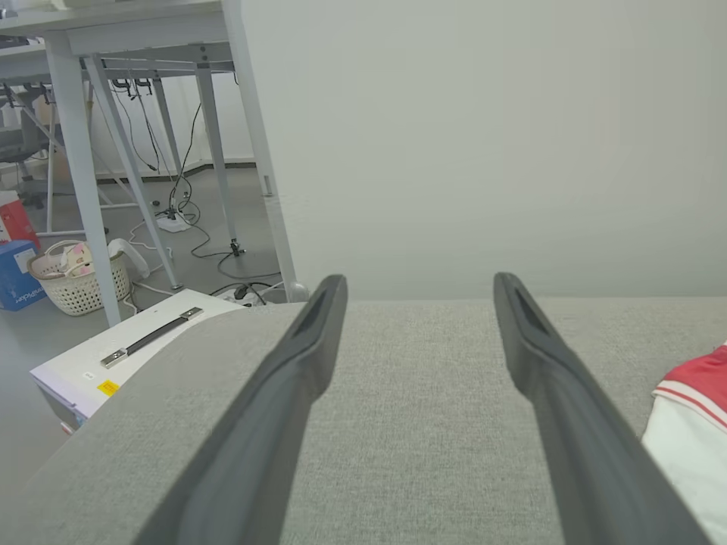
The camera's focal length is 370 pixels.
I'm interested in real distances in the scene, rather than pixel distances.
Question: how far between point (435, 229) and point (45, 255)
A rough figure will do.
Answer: 122 centimeters

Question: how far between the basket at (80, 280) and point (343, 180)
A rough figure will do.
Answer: 92 centimeters

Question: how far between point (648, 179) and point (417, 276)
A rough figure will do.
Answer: 37 centimeters

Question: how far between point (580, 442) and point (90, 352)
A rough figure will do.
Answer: 82 centimeters

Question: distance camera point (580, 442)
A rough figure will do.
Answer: 6 centimeters

